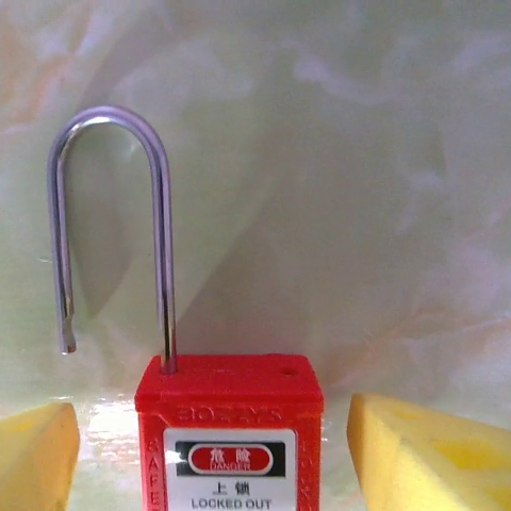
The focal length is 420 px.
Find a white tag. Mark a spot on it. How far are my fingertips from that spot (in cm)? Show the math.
Where the fingertips would meet: pixel (211, 418), depth: about 9.3 cm
White tag: pixel (218, 468), depth: about 8.6 cm
Forward = object depth - fingertip depth = 8.6 - 9.3 = -0.7 cm
Right of the fingertips: about 0.1 cm
Down from the fingertips: about 0.8 cm
Total distance = sqrt(forward^2 + right^2 + down^2) = sqrt((-0.7)^2 + 0.1^2 + 0.8^2) = 1.1 cm
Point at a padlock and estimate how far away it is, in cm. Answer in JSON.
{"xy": [230, 423], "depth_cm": 8.4}
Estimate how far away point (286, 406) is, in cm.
8.3
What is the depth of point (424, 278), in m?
0.097
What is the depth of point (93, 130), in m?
0.096
